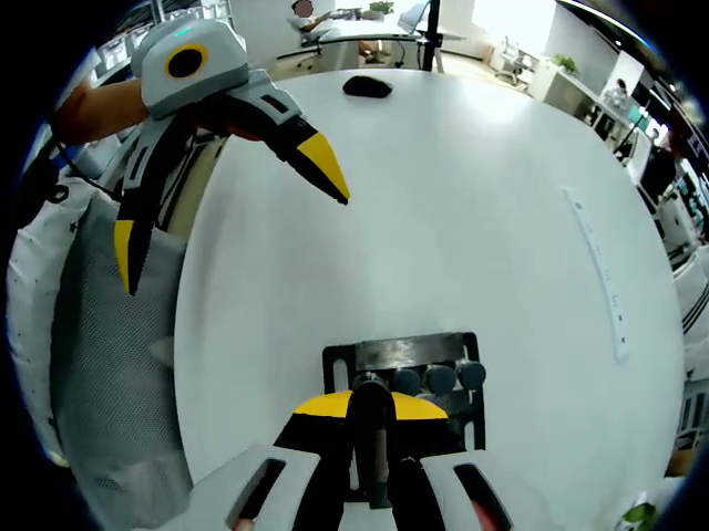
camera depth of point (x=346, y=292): 21.5 cm
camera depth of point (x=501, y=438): 16.4 cm
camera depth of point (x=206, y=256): 23.0 cm
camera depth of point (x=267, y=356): 19.4 cm
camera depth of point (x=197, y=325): 20.3 cm
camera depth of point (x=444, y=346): 15.5 cm
